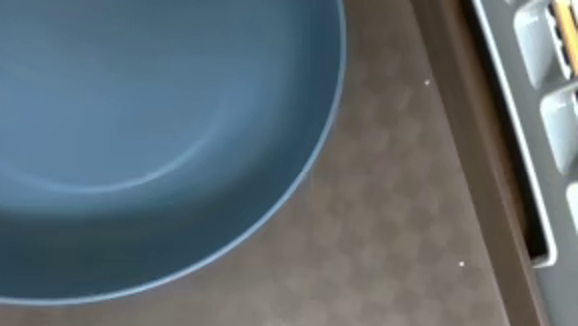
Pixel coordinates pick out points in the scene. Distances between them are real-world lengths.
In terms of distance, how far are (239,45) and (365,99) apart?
0.064 m

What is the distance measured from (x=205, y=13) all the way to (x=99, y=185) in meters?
0.088

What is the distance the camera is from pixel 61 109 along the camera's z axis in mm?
297

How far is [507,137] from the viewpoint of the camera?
1.002ft

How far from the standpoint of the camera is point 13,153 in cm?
29.3

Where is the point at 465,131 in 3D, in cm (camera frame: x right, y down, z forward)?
(8.8, -1.6, 31.5)

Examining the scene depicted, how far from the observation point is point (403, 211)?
312 millimetres

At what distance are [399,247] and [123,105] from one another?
13.8 cm

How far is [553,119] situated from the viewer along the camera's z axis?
26.5 centimetres

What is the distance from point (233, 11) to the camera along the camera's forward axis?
30.8cm

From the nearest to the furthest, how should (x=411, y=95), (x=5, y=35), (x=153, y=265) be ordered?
1. (x=153, y=265)
2. (x=5, y=35)
3. (x=411, y=95)

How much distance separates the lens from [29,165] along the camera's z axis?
0.293 metres

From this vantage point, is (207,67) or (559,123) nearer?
(559,123)

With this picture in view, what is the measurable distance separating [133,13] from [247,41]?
50 millimetres

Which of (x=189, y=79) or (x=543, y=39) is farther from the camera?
(x=189, y=79)

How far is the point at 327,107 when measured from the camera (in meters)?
0.266

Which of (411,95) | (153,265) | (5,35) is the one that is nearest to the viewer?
(153,265)

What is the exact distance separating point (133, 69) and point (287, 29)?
0.069m

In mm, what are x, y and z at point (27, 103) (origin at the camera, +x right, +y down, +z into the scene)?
(-105, -25, 296)

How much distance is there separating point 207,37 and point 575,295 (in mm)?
205

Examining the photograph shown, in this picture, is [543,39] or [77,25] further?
[77,25]

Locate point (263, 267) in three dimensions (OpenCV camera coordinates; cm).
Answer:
(-1.0, 4.6, 30.2)

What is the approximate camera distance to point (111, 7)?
305mm
